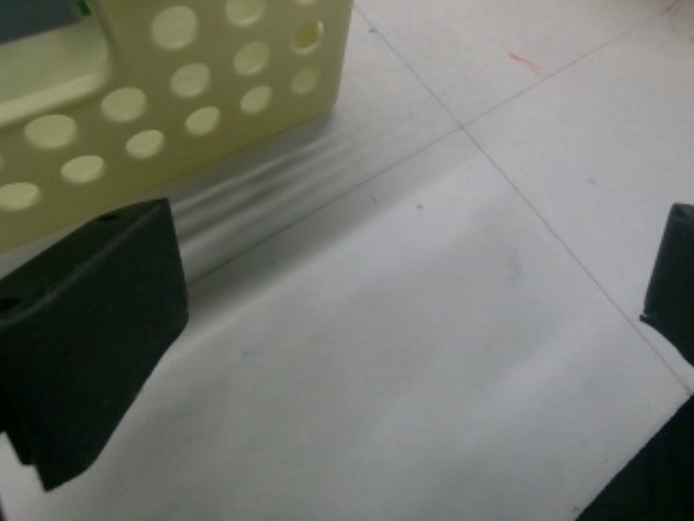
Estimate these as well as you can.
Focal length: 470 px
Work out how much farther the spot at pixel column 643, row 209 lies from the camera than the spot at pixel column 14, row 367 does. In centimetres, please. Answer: 9.6cm
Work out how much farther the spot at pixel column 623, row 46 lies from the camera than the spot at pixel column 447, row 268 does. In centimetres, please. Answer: 4.0cm
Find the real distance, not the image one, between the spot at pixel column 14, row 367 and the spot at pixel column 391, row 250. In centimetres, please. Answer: 9.9cm
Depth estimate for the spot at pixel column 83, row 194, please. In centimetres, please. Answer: 12.8cm
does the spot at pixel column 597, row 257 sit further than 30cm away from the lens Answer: No
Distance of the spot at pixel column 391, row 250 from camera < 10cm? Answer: No
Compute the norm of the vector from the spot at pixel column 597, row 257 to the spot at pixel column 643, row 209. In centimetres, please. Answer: 2.7cm
